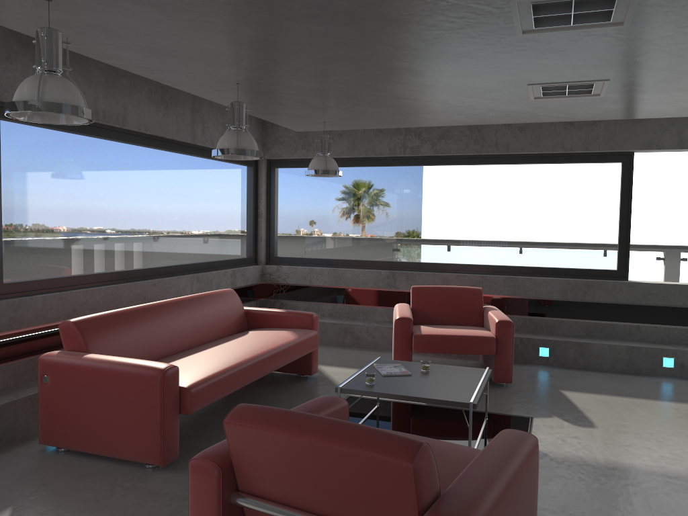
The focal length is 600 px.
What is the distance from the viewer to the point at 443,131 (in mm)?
7452

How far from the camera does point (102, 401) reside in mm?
3865

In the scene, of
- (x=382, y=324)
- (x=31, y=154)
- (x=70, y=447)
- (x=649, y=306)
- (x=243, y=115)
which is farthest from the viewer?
(x=382, y=324)

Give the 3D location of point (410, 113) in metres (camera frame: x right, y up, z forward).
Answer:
(0.63, 1.38, 5.70)

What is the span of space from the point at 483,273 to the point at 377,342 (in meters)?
1.59

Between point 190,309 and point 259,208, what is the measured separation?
3222 millimetres

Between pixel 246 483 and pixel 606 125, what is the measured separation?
6107 millimetres

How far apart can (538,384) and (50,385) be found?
4.42m

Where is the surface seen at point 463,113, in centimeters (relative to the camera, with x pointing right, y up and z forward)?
(113, 137, 565)

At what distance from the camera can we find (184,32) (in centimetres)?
332

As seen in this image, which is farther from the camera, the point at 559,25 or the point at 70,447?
the point at 70,447

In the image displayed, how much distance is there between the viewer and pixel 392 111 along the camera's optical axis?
561cm

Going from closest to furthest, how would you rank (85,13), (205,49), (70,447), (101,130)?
(85,13), (205,49), (70,447), (101,130)

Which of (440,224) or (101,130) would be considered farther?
(440,224)

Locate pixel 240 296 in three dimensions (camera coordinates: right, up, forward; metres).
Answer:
(-1.36, -0.51, 7.86)

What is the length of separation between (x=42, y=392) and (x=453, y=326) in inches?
156

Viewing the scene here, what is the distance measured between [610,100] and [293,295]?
479 cm

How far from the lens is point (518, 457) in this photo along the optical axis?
2422 millimetres

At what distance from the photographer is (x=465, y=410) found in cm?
512

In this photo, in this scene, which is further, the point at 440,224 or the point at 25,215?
the point at 440,224

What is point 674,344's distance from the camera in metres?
6.63

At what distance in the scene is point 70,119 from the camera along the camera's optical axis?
305cm

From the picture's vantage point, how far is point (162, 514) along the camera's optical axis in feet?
10.6
